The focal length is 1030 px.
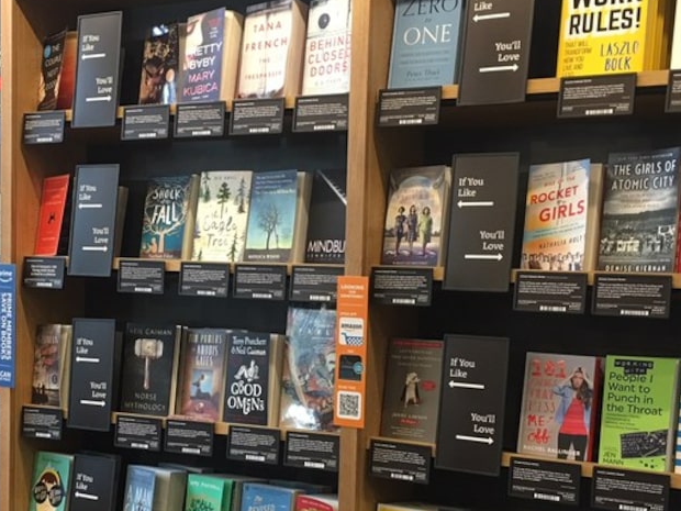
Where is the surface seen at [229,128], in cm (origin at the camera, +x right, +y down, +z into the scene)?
(-30, -34, 279)

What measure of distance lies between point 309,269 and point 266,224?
0.76 ft

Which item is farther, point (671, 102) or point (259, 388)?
point (259, 388)

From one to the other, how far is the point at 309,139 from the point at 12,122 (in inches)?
35.2

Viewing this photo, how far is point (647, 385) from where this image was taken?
8.00 feet

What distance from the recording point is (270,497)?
2784 millimetres

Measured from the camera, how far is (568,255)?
98.7 inches

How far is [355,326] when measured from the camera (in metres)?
2.59

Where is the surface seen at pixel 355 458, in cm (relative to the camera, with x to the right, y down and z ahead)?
(4, 51, 257)

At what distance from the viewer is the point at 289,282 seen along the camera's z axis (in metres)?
2.73

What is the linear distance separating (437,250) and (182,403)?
0.89 meters

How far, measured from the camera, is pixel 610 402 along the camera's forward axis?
8.10 feet

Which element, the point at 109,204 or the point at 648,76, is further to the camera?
the point at 109,204

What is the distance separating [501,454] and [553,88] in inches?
33.9

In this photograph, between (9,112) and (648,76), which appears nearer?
(648,76)

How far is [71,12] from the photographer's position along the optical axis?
322 centimetres

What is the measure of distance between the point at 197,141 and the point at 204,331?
2.07 ft

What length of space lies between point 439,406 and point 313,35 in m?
1.04

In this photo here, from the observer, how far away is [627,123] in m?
2.70

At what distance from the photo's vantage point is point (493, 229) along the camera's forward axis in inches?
98.9

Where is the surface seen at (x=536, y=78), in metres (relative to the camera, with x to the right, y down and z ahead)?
(0.49, -0.44, 2.73)
